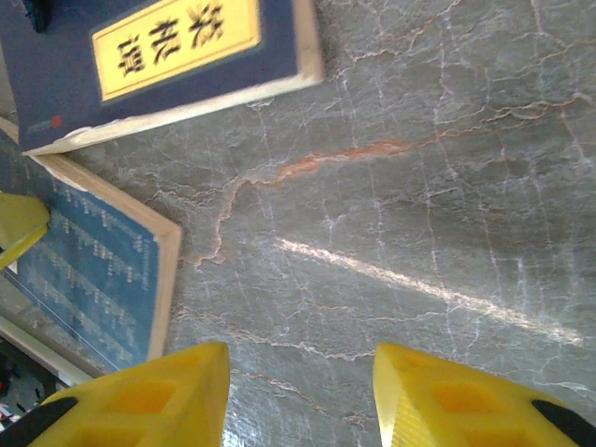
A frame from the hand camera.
Question: Is it the blue book at (x=91, y=271) or the yellow label at (x=176, y=45) that's closer to the camera? Use a full sentence.
Answer: Comparing the blue book at (x=91, y=271) and the yellow label at (x=176, y=45), the smaller distance from the camera belongs to the yellow label.

Question: If you measured from the camera, would pixel (x=220, y=279) or pixel (x=572, y=117) be closer? Use a full sentence.
Answer: Of pixel (x=220, y=279) and pixel (x=572, y=117), the camera is closer to pixel (x=572, y=117).

Question: depth of pixel (x=280, y=137)
A rough figure will do. Use a full sentence.
Answer: Measured from the camera, pixel (x=280, y=137) is 15 cm away.

Question: depth from camera for pixel (x=503, y=252)
A rough figure will do. Use a full sentence.
Answer: Pixel (x=503, y=252) lies at roughly 12 cm from the camera.

Question: Need depth of pixel (x=68, y=102) from the camera. A rough figure will do. Use a full sentence.
Answer: Seen from the camera, pixel (x=68, y=102) lies at a depth of 19 cm.

Question: Distance between the yellow label at (x=176, y=45) and pixel (x=241, y=262) please
A rough figure will do. Use a full sentence.
Answer: distance from the yellow label at (x=176, y=45) to pixel (x=241, y=262) is roughly 10 cm

Question: Checking: how far is pixel (x=378, y=159) from my camera right now? A rough figure will do. Use a full sentence.
Answer: Pixel (x=378, y=159) sits 13 cm from the camera.

